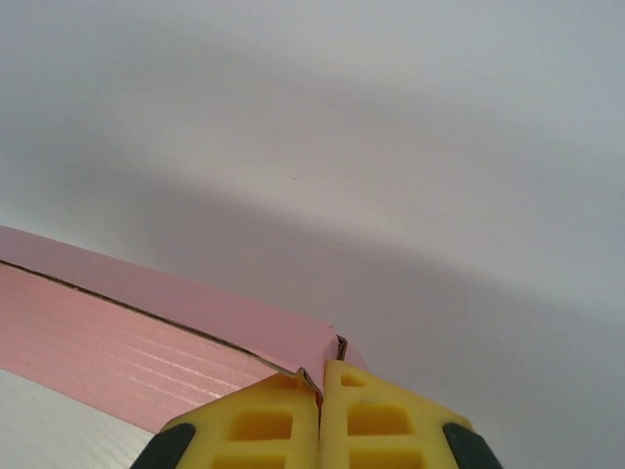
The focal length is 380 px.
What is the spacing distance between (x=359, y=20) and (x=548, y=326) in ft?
0.836

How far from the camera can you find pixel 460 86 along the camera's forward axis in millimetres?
254

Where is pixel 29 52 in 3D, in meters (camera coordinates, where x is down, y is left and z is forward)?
(-0.175, 0.275, 0.365)

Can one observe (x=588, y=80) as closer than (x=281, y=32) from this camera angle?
Yes

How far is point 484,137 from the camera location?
23.5cm

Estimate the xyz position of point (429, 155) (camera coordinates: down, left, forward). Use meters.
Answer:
(-0.048, -0.071, 0.237)

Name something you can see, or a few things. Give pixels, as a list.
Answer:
- paper box (116, 342)

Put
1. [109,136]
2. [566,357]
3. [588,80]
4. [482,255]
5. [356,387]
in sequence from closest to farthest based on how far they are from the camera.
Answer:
[356,387] → [566,357] → [482,255] → [588,80] → [109,136]

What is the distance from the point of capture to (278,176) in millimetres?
251

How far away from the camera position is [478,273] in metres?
0.202

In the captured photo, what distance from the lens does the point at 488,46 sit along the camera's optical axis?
0.866 ft

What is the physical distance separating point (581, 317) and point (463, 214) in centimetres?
7.6

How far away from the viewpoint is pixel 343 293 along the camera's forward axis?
0.211 metres

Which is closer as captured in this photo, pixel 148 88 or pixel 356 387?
pixel 356 387

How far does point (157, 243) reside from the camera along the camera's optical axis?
0.247 metres

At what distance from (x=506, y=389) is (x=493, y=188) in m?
0.109

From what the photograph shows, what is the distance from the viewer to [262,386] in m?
0.078

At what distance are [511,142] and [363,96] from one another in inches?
3.97
